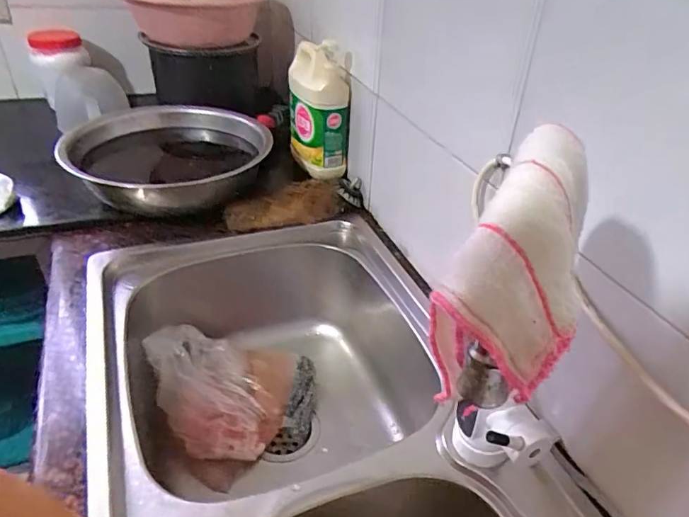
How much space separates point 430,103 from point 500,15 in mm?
371

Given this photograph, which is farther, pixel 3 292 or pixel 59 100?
pixel 59 100

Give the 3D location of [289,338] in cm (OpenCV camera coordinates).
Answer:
(-9.6, 14.5, 92.5)

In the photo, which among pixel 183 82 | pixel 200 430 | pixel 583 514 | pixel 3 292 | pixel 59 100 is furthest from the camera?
pixel 183 82

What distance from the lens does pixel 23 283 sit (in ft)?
3.365

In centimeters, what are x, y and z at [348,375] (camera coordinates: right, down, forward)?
(0.9, 20.5, 88.5)

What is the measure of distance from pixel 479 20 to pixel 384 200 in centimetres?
38.4

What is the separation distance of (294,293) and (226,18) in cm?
57.9

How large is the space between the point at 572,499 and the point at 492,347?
35.9 centimetres

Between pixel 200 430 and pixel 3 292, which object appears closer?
pixel 200 430

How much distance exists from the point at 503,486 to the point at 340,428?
35.0 centimetres

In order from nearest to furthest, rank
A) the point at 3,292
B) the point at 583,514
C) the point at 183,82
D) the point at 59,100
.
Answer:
the point at 583,514 → the point at 3,292 → the point at 59,100 → the point at 183,82

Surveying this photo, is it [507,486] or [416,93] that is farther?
[416,93]

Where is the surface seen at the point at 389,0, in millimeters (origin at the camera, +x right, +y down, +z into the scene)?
(69, -378, 739)

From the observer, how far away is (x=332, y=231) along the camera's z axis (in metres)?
0.871

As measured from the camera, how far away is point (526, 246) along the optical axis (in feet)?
0.690

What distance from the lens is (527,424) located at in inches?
17.00

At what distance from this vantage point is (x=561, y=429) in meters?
0.507

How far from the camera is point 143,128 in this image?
103.7 cm

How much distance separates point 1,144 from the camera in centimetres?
126.1

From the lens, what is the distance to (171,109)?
1005 mm

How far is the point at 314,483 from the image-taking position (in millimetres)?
495

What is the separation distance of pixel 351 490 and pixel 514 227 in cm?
37.6
